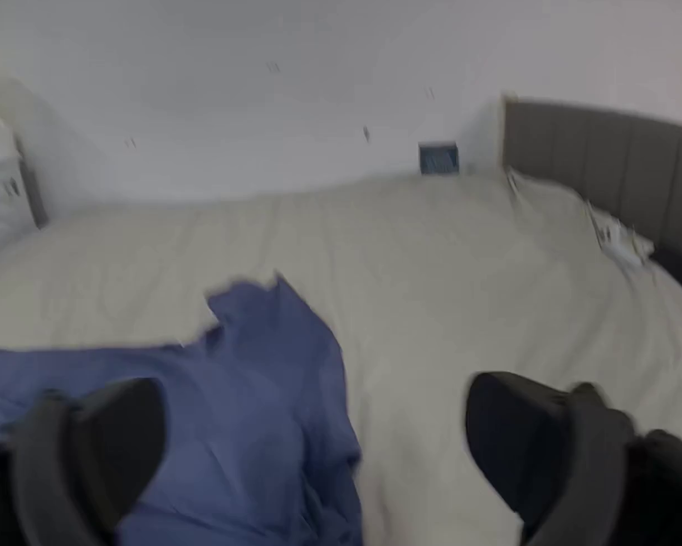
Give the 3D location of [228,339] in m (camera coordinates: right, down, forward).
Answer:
(-0.159, 0.098, 0.432)

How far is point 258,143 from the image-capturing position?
1.124m

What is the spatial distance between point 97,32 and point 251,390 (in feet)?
4.849

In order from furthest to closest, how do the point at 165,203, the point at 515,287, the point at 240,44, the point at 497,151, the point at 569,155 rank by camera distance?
the point at 497,151 > the point at 165,203 > the point at 240,44 > the point at 569,155 > the point at 515,287

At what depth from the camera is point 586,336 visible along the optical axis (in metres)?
0.384

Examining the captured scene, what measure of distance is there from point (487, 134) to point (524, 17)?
2.020 feet

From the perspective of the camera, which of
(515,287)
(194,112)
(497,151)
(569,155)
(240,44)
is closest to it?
(515,287)

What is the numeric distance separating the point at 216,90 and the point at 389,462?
4.086 ft

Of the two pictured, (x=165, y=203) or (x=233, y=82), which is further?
(x=165, y=203)

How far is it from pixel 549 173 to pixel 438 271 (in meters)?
0.674

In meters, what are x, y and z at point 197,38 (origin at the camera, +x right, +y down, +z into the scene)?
(-0.539, -0.871, 0.885)

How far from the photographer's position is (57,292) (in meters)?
0.522

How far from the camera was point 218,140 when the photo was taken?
109.4 centimetres

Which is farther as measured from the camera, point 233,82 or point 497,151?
point 497,151

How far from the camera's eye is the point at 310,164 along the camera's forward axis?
119.2 centimetres

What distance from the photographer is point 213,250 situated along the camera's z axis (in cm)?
70.3

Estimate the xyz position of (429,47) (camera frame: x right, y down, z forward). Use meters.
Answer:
(0.374, -0.878, 1.011)

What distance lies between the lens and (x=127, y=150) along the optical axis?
1051 mm

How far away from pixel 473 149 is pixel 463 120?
5.48 inches

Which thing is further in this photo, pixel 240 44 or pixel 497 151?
pixel 497 151

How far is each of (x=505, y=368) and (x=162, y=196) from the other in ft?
4.348

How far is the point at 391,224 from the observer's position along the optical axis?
773 millimetres

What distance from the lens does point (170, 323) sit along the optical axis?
470 mm
